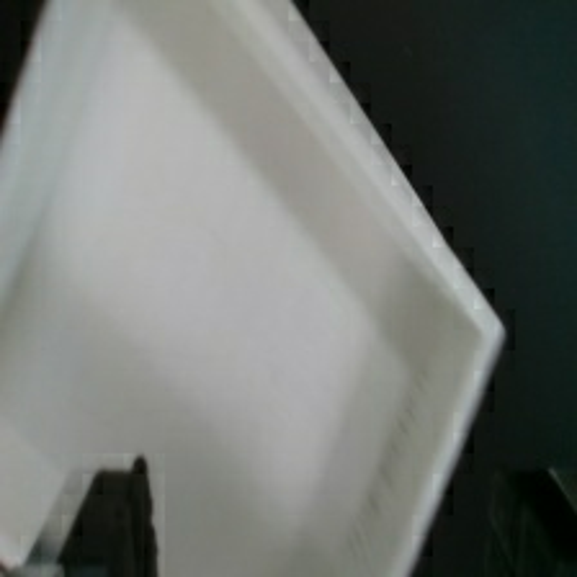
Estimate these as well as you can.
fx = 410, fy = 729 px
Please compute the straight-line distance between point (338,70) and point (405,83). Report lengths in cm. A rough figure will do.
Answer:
4
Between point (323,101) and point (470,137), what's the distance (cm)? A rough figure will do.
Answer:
10
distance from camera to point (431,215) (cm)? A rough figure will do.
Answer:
23
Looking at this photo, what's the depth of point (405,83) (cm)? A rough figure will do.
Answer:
22
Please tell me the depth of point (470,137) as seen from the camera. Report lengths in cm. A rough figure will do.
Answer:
23
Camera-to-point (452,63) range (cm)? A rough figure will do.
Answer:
23
